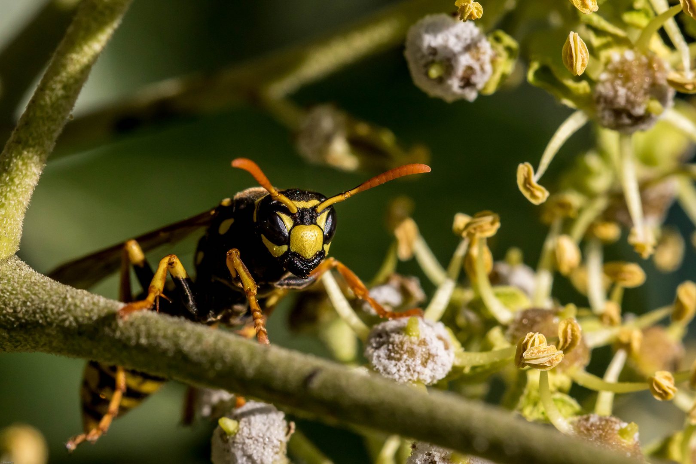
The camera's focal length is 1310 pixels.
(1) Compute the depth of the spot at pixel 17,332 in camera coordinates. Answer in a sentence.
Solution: The camera is separated from the spot at pixel 17,332 by 1.7 inches.
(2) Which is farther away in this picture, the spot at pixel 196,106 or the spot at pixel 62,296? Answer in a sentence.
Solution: Comparing the spot at pixel 196,106 with the spot at pixel 62,296, the object at greater depth is the spot at pixel 196,106.
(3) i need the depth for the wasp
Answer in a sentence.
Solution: From where the picture was taken, the wasp is about 2.2 inches away.
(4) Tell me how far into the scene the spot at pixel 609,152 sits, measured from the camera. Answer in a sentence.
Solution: The camera is separated from the spot at pixel 609,152 by 2.4 inches.
